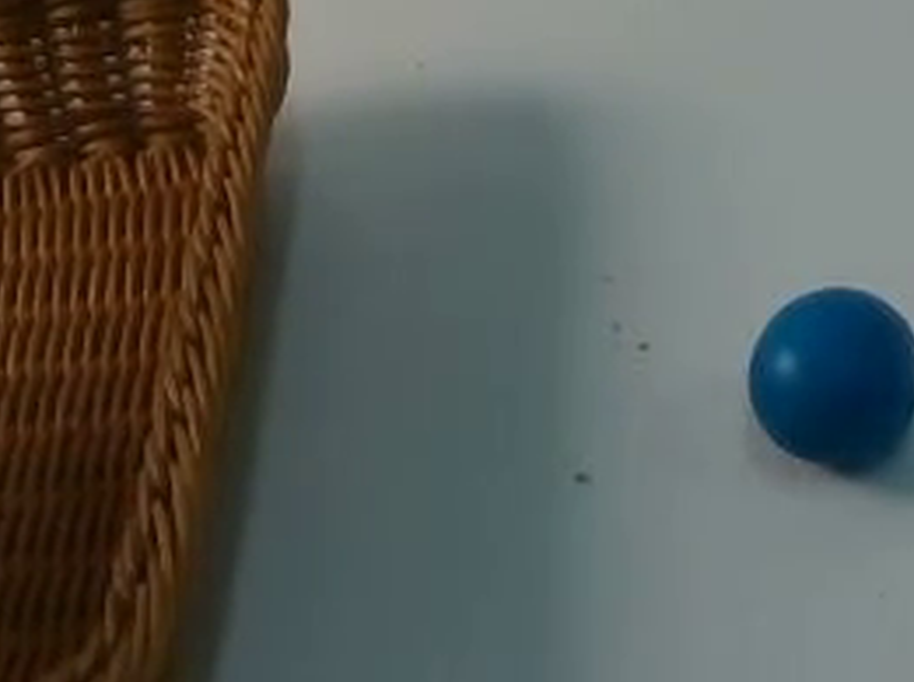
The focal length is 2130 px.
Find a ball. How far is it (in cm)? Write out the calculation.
Location: (835, 375)
Endpoints: (808, 459), (864, 293)
Size in the image = sqrt((864 - 808)^2 + (459 - 293)^2) = 175 px
Physical size: about 4.2 cm
Distance = focal length * physical size / size in the image = 2130 * 4.2 / 175 = 51.1 cm
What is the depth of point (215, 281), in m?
0.55
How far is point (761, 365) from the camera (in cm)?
52.2
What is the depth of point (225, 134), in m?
0.58
